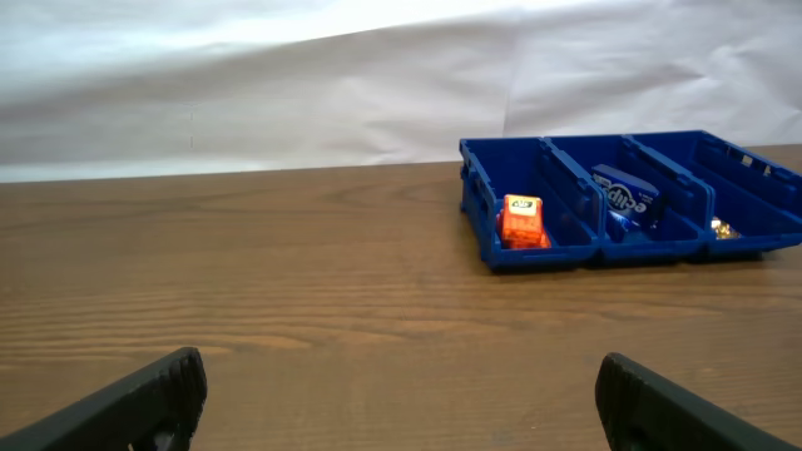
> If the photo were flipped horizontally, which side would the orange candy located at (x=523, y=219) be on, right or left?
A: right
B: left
B
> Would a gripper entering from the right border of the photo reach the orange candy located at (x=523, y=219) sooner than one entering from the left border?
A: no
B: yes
B
